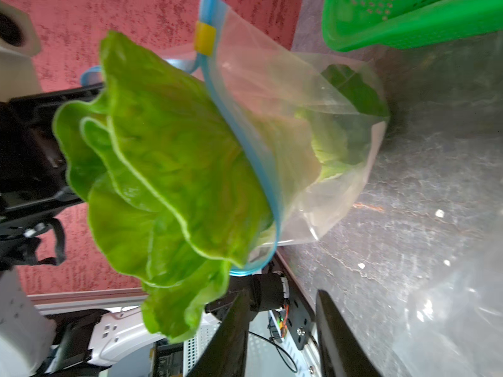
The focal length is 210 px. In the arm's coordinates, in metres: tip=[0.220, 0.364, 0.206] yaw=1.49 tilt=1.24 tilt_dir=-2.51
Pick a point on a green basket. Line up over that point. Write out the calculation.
Green basket: at (400, 24)
Going straight down, the gripper lands at: (483, 287)
Offset right in the picture ≈ 0.031 m, after correcting for the viewing angle (in raw pixels, the point is left of the landing spot)
Offset up in the picture ≈ 0.185 m
Picture right, in the arm's axes = (cos(yaw), sin(yaw)) = (cos(1.49), sin(1.49)) = (0.081, 0.997)
Picture up, in the arm's axes = (-sin(yaw), cos(yaw)) = (-0.997, 0.081)
Move = offset right × picture right + offset up × picture up = 0.031 × (0.081, 0.997) + 0.185 × (-0.997, 0.081) = (-0.182, 0.046) m
Target = tip + move = (0.220, 0.364) + (-0.182, 0.046) = (0.038, 0.410) m
Length of the move = √((-0.182)² + 0.046²) = 0.188 m
Lined up already (within 0.02 m)? 0.188 ≥ 0.02, so no
